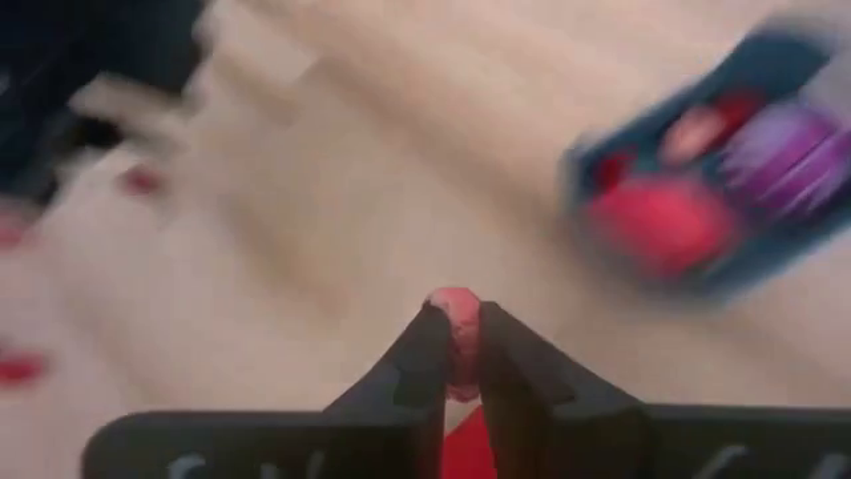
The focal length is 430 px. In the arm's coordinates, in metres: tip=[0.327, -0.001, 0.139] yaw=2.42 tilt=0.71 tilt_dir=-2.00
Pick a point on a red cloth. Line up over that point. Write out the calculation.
Red cloth: at (468, 457)
Where the gripper would land: (504, 355)
Offset right in the image ≈ -0.020 m
Offset up in the image ≈ -0.053 m
Image right, in the arm's axes = (cos(yaw), sin(yaw)) = (cos(2.42), sin(2.42)) = (-0.751, 0.661)
Image up, in the arm's axes = (-sin(yaw), cos(yaw)) = (-0.661, -0.751)
Move = offset right · image right + offset up · image up = -0.020 · (-0.751, 0.661) + (-0.053) · (-0.661, -0.751) = (0.050, 0.027) m
Goal = tip + move = (0.327, -0.001) + (0.050, 0.027) = (0.377, 0.026) m
Length of the move = √(0.050² + 0.027²) = 0.057 m
Lined up before the move (within 0.02 m)? 0.057 ≥ 0.02, so no
